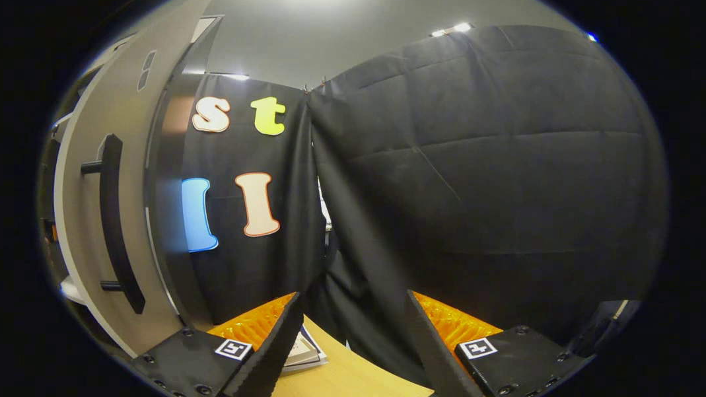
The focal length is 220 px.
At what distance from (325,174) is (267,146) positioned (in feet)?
1.067

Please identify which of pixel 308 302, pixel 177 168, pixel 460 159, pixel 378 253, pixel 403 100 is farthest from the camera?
pixel 308 302

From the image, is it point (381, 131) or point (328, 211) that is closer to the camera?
point (381, 131)

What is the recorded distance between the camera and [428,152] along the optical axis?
0.618 meters

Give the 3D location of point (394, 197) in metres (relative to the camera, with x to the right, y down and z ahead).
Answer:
(0.142, -0.006, 0.710)

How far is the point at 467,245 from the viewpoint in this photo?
540 millimetres

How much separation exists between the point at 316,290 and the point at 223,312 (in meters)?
0.488

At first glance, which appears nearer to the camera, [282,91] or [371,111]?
[371,111]

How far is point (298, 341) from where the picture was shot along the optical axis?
436 millimetres

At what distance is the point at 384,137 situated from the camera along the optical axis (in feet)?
2.387

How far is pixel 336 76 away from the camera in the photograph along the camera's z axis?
3.085 ft

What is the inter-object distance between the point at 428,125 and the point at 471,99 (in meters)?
0.178

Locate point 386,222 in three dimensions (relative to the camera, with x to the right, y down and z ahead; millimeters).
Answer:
(122, 100, 751)

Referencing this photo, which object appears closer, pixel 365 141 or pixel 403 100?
pixel 403 100

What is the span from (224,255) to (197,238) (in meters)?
0.167

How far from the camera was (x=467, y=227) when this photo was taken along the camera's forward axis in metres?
0.541

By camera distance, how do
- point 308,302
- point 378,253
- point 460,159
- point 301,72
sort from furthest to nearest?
point 301,72 → point 308,302 → point 378,253 → point 460,159

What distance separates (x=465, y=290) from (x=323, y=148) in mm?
904

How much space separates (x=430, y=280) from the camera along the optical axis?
625mm

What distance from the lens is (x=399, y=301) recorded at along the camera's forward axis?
69.6 cm

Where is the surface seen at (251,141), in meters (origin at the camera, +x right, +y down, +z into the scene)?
(-0.473, -0.308, 0.872)

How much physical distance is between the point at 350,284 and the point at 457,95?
3.120ft

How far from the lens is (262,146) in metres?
0.912
